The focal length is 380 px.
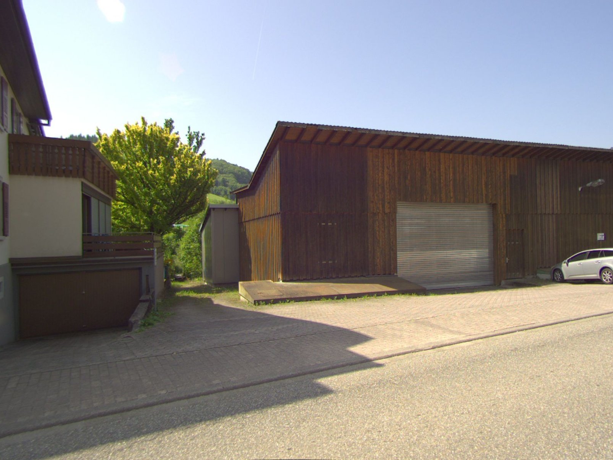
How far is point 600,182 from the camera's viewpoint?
929 inches

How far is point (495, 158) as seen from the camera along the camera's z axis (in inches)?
814

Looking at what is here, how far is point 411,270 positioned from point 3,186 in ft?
55.3

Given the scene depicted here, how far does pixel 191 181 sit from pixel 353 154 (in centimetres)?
1037

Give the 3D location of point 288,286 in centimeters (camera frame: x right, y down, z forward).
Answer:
(-71, 215, 1485)

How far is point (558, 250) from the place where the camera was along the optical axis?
73.3 ft

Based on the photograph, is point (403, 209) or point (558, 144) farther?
point (558, 144)

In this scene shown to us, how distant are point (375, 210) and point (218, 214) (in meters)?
11.6

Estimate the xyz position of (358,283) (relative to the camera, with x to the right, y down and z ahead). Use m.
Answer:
(2.16, 2.14, 15.89)

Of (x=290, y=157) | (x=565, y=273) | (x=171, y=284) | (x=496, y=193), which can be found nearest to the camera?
(x=290, y=157)

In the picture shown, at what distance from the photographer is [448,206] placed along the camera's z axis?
1999 cm

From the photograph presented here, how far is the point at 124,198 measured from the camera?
2378 centimetres

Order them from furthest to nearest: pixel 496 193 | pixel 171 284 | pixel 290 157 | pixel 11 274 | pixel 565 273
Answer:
pixel 171 284, pixel 496 193, pixel 565 273, pixel 290 157, pixel 11 274

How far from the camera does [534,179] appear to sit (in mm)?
21631

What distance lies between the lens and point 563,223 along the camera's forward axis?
22519 millimetres

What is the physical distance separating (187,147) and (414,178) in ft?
49.0

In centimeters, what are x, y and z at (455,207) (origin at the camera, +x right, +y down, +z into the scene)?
(788, -114, 2019)

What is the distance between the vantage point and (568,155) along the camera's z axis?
22.5 metres

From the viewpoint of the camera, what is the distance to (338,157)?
1731 centimetres

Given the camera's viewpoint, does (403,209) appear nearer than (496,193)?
Yes

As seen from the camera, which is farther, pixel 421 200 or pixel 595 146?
pixel 595 146

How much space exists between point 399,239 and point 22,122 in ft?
57.4

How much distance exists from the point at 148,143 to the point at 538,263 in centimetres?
2374
